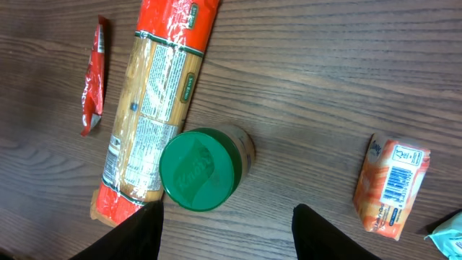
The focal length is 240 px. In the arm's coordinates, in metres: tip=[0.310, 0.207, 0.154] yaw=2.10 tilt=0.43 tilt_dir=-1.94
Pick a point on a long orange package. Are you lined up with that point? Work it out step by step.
Long orange package: at (397, 161)
Going straight down, the gripper lands at: (270, 147)
Error right in the picture ≈ 0.098 m
Error up in the picture ≈ 0.005 m (measured in the arm's xy plane; from this camera angle, the point appears below the landing spot)
Picture right, in the arm's axes = (cos(yaw), sin(yaw)) = (cos(2.10), sin(2.10)) = (-0.505, 0.863)
Picture up, in the arm's axes = (-sin(yaw), cos(yaw)) = (-0.863, -0.505)
Move = error right * picture right + error up * picture up = 0.098 * (-0.505, 0.863) + 0.005 * (-0.863, -0.505) = (-0.054, 0.082) m
Target = tip + move = (0.310, 0.207) + (-0.054, 0.082) = (0.256, 0.289) m
Distance to move = sqrt((-0.054)^2 + 0.082^2) = 0.098 m
Lined up (within 0.02 m)? 0.098 >= 0.02, so no
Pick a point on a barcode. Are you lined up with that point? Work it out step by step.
Barcode: at (400, 176)
Going straight down, the gripper lands at: (270, 147)
Error right in the picture ≈ 0.100 m
Error up in the picture ≈ -0.006 m
Picture right, in the arm's axes = (cos(yaw), sin(yaw)) = (cos(2.10), sin(2.10)) = (-0.505, 0.863)
Picture up, in the arm's axes = (-sin(yaw), cos(yaw)) = (-0.863, -0.505)
Move = error right * picture right + error up * picture up = 0.100 * (-0.505, 0.863) + (-0.006) * (-0.863, -0.505) = (-0.045, 0.089) m
Target = tip + move = (0.310, 0.207) + (-0.045, 0.089) = (0.265, 0.296) m
Distance to move = sqrt((-0.045)^2 + 0.089^2) = 0.100 m
Lined up (within 0.02 m)? 0.100 >= 0.02, so no
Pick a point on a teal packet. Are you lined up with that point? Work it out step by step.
Teal packet: at (446, 235)
Going straight down, the gripper lands at: (270, 147)
Error right in the picture ≈ 0.150 m
Error up in the picture ≈ -0.062 m
Picture right, in the arm's axes = (cos(yaw), sin(yaw)) = (cos(2.10), sin(2.10)) = (-0.505, 0.863)
Picture up, in the arm's axes = (-sin(yaw), cos(yaw)) = (-0.863, -0.505)
Move = error right * picture right + error up * picture up = 0.150 * (-0.505, 0.863) + (-0.062) * (-0.863, -0.505) = (-0.022, 0.161) m
Target = tip + move = (0.310, 0.207) + (-0.022, 0.161) = (0.288, 0.368) m
Distance to move = sqrt((-0.022)^2 + 0.161^2) = 0.162 m
Lined up (within 0.02 m)? 0.162 >= 0.02, so no
